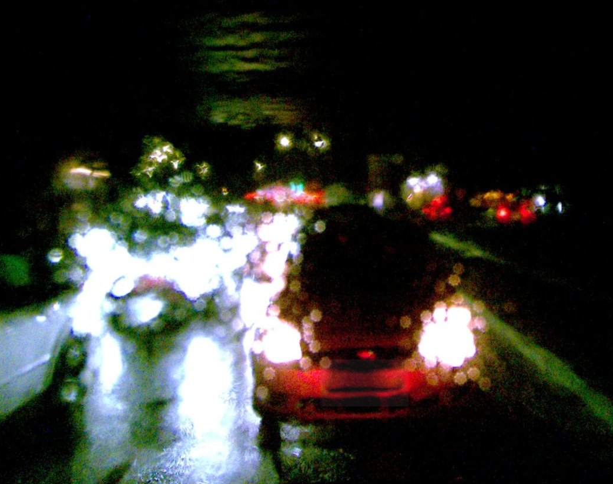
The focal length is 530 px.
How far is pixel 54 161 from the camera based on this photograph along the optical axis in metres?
22.3

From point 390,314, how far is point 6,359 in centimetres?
264

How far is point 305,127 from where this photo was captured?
22.7 m

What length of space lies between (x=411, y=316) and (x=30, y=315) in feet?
9.24

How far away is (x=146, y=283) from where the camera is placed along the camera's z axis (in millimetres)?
8486

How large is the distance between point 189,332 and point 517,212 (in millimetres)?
25292

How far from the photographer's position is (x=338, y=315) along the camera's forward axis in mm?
4078

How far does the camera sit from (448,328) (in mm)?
3844

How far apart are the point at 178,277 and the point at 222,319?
933 mm

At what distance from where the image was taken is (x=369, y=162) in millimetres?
41122

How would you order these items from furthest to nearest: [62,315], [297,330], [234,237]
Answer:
[234,237] > [62,315] > [297,330]

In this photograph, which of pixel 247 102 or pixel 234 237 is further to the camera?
pixel 247 102

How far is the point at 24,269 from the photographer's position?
4551mm

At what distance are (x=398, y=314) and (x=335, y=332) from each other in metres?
0.59

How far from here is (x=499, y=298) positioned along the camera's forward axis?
8.34 metres

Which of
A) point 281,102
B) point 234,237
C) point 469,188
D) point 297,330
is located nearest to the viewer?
point 297,330

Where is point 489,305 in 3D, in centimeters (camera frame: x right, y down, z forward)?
(272, 94, 775)

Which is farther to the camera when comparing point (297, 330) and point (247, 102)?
point (247, 102)

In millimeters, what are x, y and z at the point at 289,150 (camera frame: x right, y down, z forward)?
(-2364, -13723, 79859)

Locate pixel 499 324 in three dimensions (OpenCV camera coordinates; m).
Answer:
(2.45, 1.05, 6.62)

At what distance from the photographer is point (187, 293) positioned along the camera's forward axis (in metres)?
8.57

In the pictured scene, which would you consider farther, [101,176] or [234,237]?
[101,176]

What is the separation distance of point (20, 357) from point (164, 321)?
4.58 m
